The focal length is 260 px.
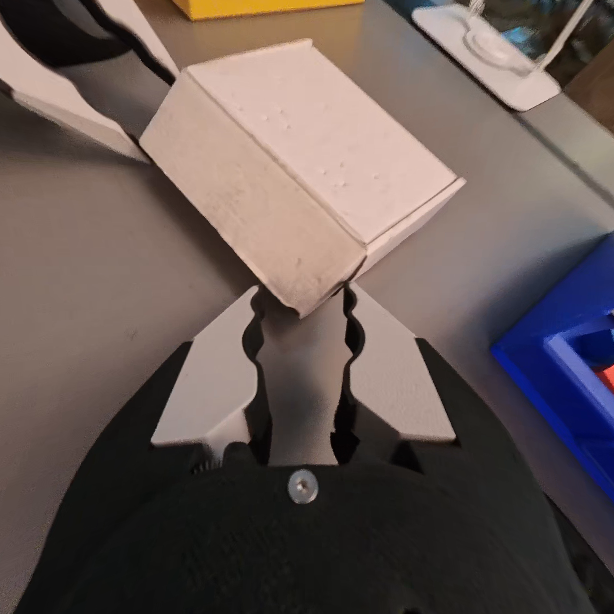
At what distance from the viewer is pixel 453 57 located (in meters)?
0.364

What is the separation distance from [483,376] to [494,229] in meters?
0.150

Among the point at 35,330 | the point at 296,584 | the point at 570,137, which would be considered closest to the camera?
the point at 296,584

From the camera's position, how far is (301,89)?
16.5 cm

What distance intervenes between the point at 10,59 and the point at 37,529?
0.212 m

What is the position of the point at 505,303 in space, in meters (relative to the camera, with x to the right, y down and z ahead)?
(0.167, -0.003, 0.216)

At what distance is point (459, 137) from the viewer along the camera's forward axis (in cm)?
29.3

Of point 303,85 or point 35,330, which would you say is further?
point 303,85

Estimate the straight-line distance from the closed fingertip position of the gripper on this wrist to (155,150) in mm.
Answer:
124

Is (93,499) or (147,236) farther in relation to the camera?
(147,236)

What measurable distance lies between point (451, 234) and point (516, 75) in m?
0.371

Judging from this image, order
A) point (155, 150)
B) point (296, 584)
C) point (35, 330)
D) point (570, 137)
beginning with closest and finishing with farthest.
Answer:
point (296, 584)
point (35, 330)
point (155, 150)
point (570, 137)

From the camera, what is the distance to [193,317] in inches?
5.99

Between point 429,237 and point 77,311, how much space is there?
0.832 feet

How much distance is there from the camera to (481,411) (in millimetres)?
68

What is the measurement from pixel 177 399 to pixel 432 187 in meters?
0.176

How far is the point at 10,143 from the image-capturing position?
16.5 centimetres

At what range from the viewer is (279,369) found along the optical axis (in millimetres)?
153

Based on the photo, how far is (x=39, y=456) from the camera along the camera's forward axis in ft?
0.374

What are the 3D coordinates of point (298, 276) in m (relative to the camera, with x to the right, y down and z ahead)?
(-0.005, -0.016, 0.138)

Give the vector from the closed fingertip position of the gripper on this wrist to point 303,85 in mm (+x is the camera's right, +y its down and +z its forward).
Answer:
(-1, -131, 14)

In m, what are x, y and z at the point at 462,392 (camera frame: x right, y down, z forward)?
(0.044, 0.024, 0.073)

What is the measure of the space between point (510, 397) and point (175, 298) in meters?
0.236

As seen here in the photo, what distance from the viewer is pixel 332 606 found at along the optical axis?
0.037m

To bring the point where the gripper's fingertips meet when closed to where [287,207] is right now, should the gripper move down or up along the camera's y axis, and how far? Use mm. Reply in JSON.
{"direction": "up", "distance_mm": 40}

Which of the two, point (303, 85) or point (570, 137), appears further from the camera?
point (570, 137)

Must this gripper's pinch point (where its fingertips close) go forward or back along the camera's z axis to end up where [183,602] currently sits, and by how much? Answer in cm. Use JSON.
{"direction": "back", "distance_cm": 11.6}
